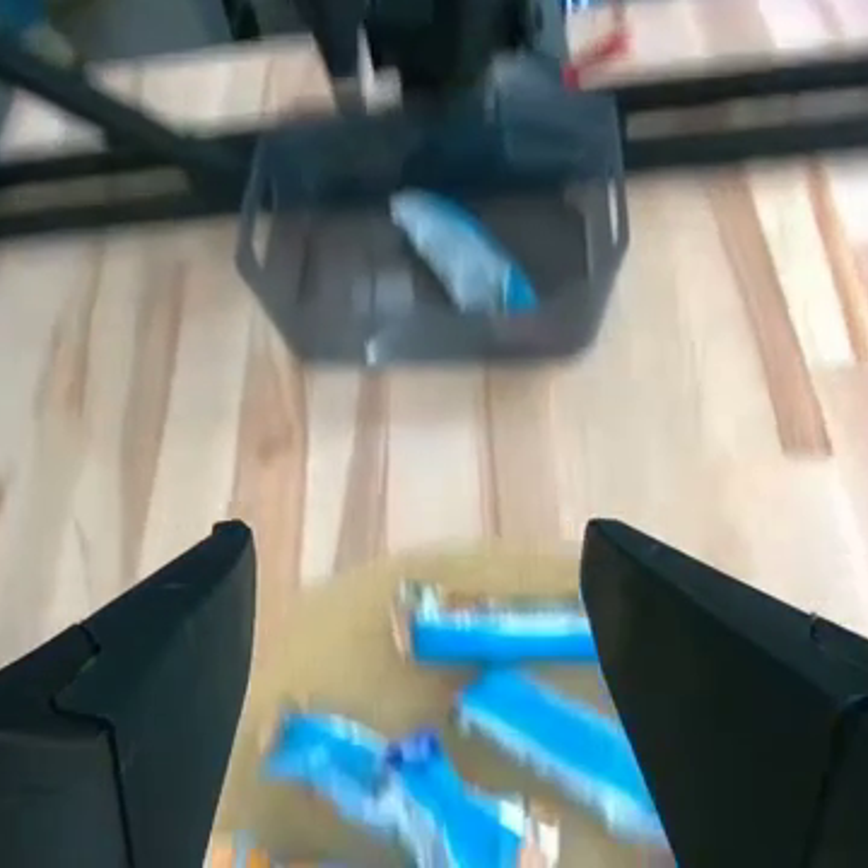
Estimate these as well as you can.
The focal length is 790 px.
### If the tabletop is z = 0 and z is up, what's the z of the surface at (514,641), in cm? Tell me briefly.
It's 2.6 centimetres up.

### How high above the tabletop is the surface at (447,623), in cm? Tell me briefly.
It's 2.8 centimetres up.

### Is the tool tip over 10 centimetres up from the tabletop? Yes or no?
Yes.

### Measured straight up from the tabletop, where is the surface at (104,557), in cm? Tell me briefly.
Its height is 0.0 centimetres.

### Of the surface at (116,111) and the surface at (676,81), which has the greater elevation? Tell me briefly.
It's the surface at (116,111).

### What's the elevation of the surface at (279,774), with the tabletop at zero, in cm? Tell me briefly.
It's 2.2 centimetres up.

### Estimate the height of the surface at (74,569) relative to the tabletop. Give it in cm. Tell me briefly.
Its height is 0.0 centimetres.

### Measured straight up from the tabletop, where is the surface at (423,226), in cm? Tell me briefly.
It's 2.5 centimetres up.

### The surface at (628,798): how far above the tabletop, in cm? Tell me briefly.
Its height is 2.0 centimetres.

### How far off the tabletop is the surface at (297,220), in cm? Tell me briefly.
Its height is 2.3 centimetres.

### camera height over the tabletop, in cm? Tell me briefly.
The camera is at 36.6 centimetres.

